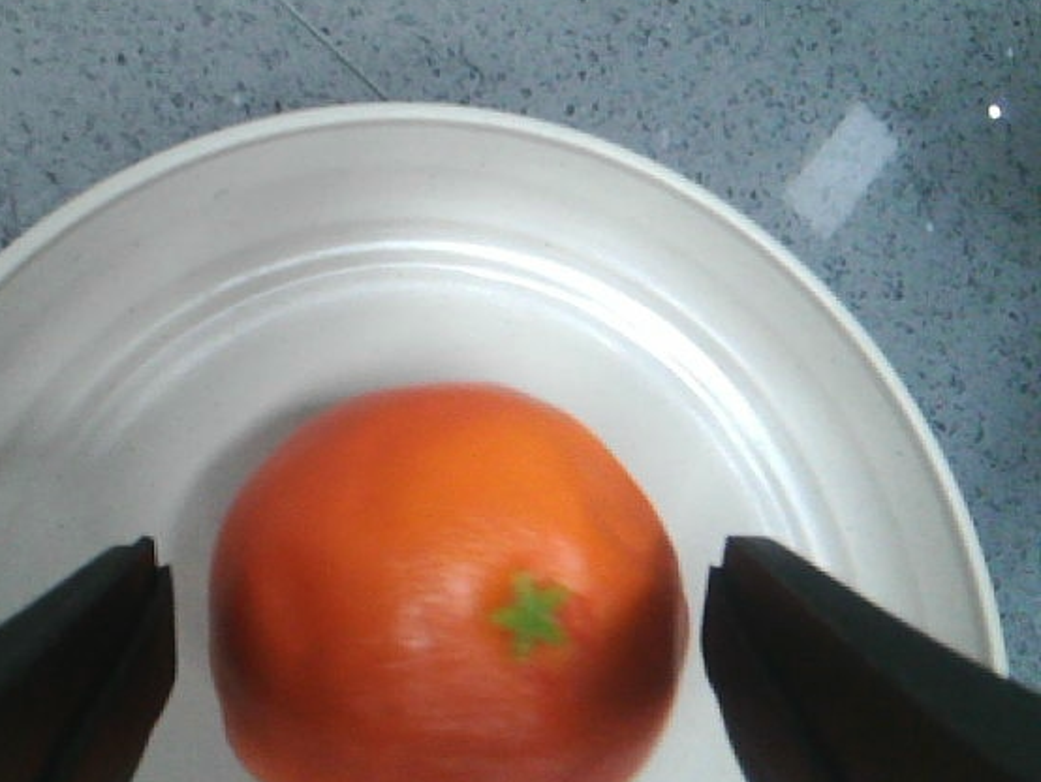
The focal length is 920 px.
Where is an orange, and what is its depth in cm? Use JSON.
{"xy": [444, 623], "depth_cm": 11.1}
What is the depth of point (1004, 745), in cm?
6.6
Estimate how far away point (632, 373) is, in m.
0.195
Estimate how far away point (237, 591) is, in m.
0.123
